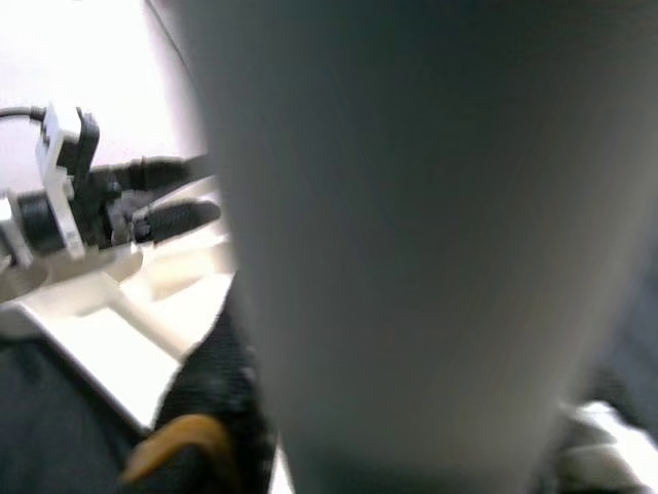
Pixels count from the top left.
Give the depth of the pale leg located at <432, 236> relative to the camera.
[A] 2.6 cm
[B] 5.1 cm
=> [B]
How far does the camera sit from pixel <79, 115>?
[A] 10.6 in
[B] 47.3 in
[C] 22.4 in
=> [A]
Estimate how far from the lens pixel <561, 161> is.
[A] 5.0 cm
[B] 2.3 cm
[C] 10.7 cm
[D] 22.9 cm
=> [A]
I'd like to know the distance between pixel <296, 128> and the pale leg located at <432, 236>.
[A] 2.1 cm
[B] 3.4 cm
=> [A]
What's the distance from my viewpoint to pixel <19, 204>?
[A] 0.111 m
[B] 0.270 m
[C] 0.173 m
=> [B]
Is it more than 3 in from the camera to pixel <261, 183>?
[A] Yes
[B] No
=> [B]
